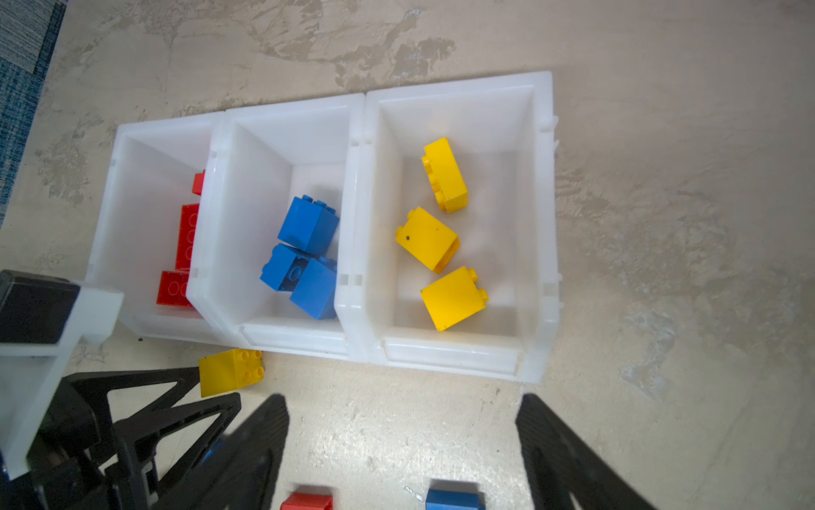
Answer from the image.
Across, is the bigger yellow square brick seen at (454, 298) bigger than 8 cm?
no
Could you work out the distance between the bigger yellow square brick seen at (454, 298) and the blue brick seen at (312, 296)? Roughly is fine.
Somewhere around 12 cm.
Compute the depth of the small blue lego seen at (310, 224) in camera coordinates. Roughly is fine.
Roughly 25 cm.
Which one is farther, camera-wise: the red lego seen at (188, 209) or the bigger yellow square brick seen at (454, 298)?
The red lego sits farther back.
